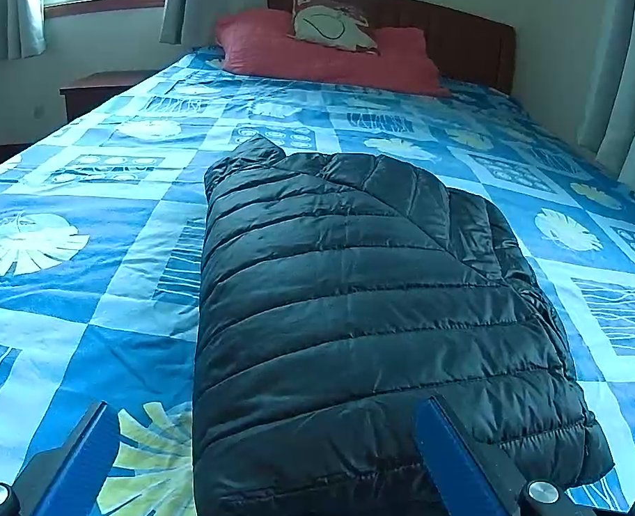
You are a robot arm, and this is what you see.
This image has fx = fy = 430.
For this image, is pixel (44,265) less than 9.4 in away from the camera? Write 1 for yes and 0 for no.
0
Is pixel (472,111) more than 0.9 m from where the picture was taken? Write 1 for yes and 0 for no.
1
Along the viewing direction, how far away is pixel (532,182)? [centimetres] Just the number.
80.7
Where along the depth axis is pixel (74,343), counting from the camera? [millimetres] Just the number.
288
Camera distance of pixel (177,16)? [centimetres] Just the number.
159.5
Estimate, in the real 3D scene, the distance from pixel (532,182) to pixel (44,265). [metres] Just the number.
0.862
